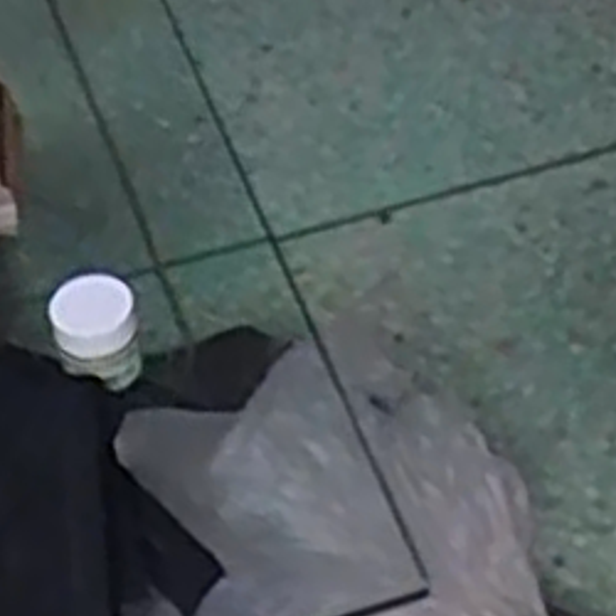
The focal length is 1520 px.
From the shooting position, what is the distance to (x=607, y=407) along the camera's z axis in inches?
48.72

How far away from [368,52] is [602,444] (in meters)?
0.58

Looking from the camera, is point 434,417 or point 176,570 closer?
point 176,570

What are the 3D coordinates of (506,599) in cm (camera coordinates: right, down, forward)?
(9.6, 14.1, 76.0)

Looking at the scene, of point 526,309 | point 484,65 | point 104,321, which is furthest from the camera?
point 484,65

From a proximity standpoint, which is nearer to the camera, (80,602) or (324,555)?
(80,602)

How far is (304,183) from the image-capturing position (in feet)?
4.75

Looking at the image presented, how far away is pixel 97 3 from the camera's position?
169.7 cm

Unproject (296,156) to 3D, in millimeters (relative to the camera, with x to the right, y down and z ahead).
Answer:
(-11, -148, 1472)

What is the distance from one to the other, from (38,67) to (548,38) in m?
0.56

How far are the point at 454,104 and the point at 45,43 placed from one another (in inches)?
17.27

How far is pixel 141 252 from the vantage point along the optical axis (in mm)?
1391

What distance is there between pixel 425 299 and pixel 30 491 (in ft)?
2.52

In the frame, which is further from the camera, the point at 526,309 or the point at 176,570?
the point at 526,309

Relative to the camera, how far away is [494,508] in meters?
0.77

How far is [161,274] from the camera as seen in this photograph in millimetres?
1370

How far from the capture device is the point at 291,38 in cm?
162.7

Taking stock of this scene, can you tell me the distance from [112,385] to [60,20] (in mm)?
1100

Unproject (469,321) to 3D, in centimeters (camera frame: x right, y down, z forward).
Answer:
(13.7, 1.1, 130.2)

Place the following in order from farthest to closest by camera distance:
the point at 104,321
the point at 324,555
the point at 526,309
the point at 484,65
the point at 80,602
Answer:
the point at 484,65 → the point at 526,309 → the point at 324,555 → the point at 104,321 → the point at 80,602

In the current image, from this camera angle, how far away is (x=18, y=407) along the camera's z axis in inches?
23.03

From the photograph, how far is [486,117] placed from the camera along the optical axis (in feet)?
5.10

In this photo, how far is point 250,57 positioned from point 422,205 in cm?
33.2
